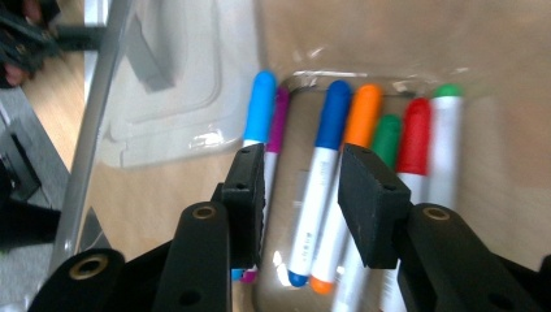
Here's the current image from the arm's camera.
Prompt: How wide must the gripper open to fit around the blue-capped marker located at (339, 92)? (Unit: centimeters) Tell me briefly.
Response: About 1.3cm.

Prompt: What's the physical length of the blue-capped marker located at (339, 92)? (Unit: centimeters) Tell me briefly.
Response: close to 13.6cm

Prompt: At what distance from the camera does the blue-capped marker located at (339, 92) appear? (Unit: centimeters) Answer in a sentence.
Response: It's about 18.3cm away.

